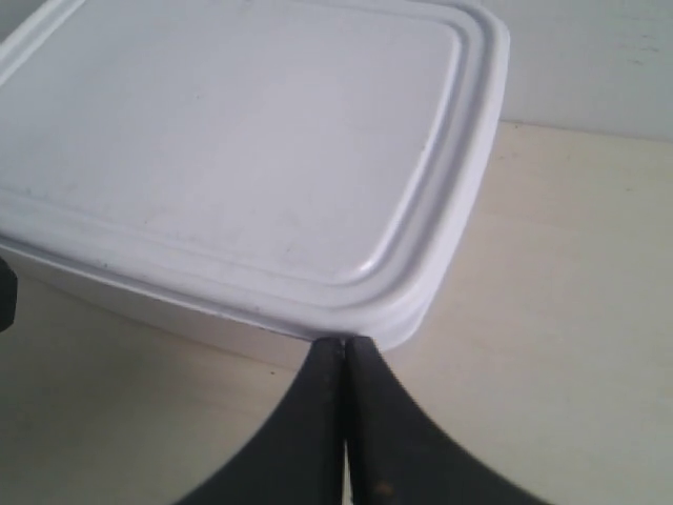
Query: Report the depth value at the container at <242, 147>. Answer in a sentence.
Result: Its depth is about 162 mm.
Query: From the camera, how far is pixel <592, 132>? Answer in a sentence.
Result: It's 225 mm away.
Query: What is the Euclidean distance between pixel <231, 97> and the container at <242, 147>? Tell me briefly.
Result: Estimated: 24 mm.
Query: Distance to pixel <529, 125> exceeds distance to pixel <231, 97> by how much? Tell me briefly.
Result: Something like 57 mm.
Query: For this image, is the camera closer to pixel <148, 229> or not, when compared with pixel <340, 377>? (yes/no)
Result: no
